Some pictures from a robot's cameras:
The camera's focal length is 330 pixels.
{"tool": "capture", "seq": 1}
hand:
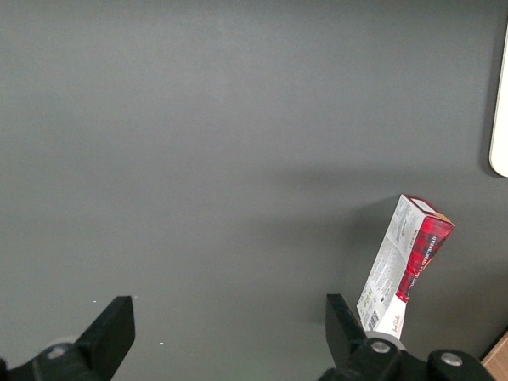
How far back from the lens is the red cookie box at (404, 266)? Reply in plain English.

Looks like 45.1 centimeters.

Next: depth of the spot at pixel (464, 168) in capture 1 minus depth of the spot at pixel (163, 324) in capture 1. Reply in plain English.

My estimate is -11.9 centimeters.

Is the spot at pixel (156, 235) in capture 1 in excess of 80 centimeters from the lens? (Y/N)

N

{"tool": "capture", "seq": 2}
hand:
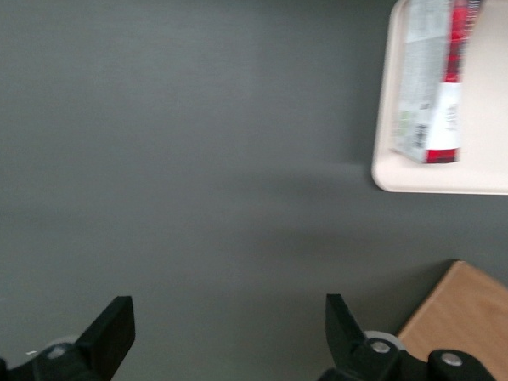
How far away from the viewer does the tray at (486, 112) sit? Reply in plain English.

I'd estimate 46.8 centimeters.

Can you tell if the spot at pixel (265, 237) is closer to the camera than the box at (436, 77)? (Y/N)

N

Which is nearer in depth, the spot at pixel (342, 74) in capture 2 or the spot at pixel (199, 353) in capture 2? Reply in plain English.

The spot at pixel (342, 74) in capture 2 sits closer.

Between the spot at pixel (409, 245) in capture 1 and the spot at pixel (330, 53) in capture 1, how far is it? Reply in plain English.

Close to 29.2 centimeters.

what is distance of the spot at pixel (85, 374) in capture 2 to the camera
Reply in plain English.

Somewhere near 8.6 centimeters.

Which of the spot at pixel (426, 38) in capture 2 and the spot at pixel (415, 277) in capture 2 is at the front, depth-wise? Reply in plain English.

The spot at pixel (426, 38) in capture 2, I think.

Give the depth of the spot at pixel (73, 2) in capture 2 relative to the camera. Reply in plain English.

42.6 centimeters.

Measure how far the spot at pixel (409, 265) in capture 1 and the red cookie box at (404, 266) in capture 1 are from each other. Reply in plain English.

approx 1.1 centimeters

